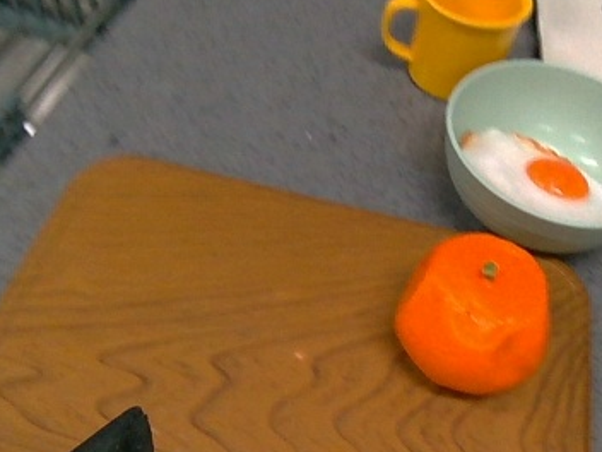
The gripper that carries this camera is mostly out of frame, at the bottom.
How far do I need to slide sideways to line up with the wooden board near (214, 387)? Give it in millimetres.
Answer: Left by 82 mm
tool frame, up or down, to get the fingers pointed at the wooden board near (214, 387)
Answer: Down
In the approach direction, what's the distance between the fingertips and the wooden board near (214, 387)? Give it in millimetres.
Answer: 182 mm
